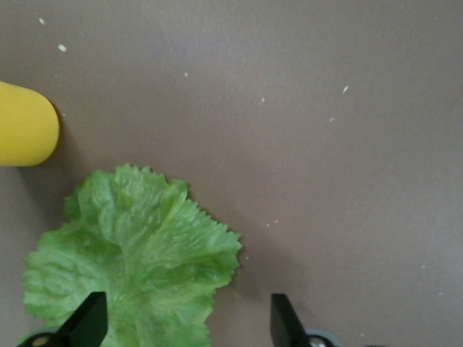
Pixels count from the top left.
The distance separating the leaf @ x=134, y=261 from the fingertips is 3.9 cm.
